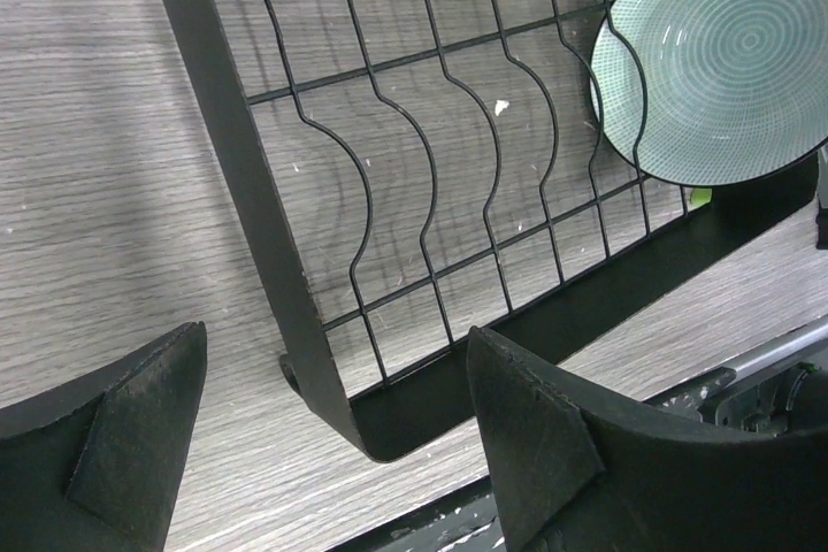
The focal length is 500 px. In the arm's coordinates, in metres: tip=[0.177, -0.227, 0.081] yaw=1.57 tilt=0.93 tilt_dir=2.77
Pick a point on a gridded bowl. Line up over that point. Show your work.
Gridded bowl: at (735, 54)
Spot straight below the gripper: (285, 323)
Offset right in the picture ~ 0.216 m
Offset up in the picture ~ 0.125 m
Picture right, in the arm's axes = (cos(yaw), sin(yaw)) = (cos(1.57), sin(1.57)) = (0.001, 1.000)
Picture up, in the arm's axes = (-sin(yaw), cos(yaw)) = (-1.000, 0.001)
Move = offset right * picture right + offset up * picture up = 0.216 * (0.001, 1.000) + 0.125 * (-1.000, 0.001) = (-0.125, 0.216) m
Goal = tip + move = (0.177, -0.227) + (-0.125, 0.216) = (0.052, -0.011) m
Distance to move = sqrt((-0.125)**2 + 0.216**2) = 0.250 m
Lined up before moving (within 0.02 m)? 0.250 >= 0.02, so no
